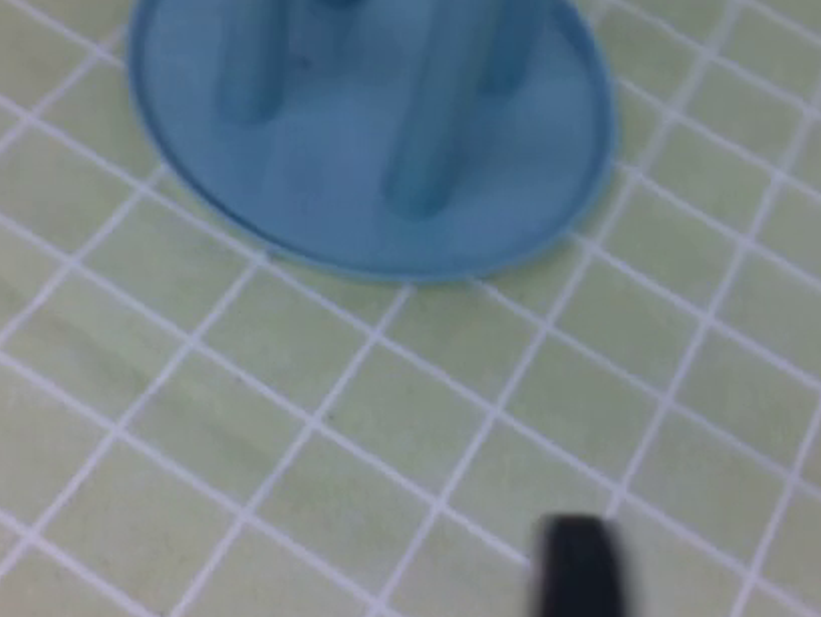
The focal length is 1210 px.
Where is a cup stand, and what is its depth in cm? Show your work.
Location: (376, 109)
Endpoints: (131, 24), (585, 24)
Size in pixels = 585 − 131 = 454 px
Actual size ≈ 18.4 cm
Depth = focal length × actual size / size in pixels = 1210 × 18.4 / 454 = 49.0 cm
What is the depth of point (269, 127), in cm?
45.0
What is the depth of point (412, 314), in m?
0.425
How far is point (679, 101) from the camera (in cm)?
50.4
